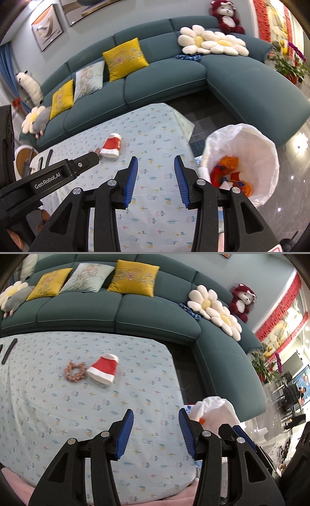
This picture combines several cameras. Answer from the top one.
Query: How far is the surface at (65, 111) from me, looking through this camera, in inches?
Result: Roughly 42 inches from the viewpoint.
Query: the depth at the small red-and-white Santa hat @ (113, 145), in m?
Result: I'd say 0.41 metres.
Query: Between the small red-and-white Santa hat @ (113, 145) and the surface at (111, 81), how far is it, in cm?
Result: Around 97 centimetres.
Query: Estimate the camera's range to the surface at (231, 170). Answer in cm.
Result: That's 40 centimetres.
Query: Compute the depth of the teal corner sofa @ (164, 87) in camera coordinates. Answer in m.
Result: Somewhere near 0.87 metres.
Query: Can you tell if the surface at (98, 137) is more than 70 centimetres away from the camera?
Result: No.
